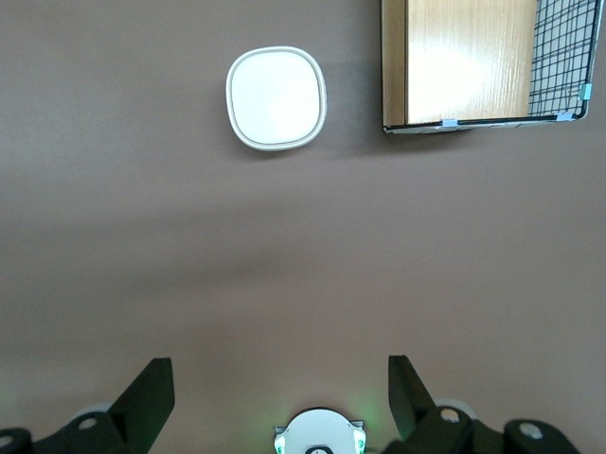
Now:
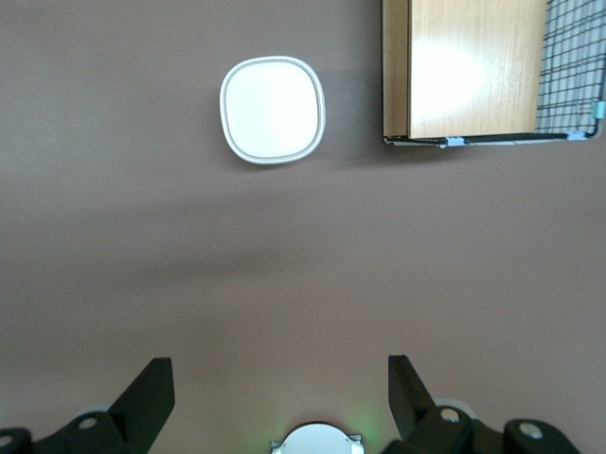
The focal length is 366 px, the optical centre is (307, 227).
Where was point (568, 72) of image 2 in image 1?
[557, 58]
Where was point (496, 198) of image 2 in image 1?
[493, 186]
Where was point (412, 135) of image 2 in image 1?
[409, 121]
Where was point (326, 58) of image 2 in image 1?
[327, 50]
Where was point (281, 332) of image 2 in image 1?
[285, 318]
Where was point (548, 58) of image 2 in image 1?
[539, 45]
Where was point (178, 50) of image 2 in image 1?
[185, 44]
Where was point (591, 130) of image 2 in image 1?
[578, 112]
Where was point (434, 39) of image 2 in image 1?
[429, 28]
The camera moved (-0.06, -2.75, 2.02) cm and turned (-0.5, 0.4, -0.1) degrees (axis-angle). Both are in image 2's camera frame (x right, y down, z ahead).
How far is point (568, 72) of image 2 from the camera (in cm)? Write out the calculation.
In image 1: (557, 58)
Lens distortion: small
With the camera's turn undone = (557, 58) rotated by (0.5, -0.4, 0.1) degrees = (555, 55)
Shift in y = 55 − 72 = -17 px
Pixels from centre = 55 − 227 = -172 px
Depth = (focal length × move down − pixels from centre × move ahead) ÷ shift = (366 × (-2.75) − (-172) × 2.02) ÷ (-17) = (-1006.5 − (-347.44)) ÷ (-17) = -659.06 ÷ (-17) = 38.8 cm
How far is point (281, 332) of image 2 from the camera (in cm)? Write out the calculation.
In image 1: (285, 318)
Lens distortion: small
With the camera's turn undone = (285, 318) rotated by (0.5, -0.4, 0.1) degrees = (282, 315)
Shift in y = 315 − 332 = -17 px
Pixels from centre = 315 − 227 = 88 px
Depth = (focal length × move down − pixels from centre × move ahead) ÷ shift = (366 × (-2.75) − 88 × 2.02) ÷ (-17) = (-1006.5 − 177.76) ÷ (-17) = -1184.26 ÷ (-17) = 69.7 cm
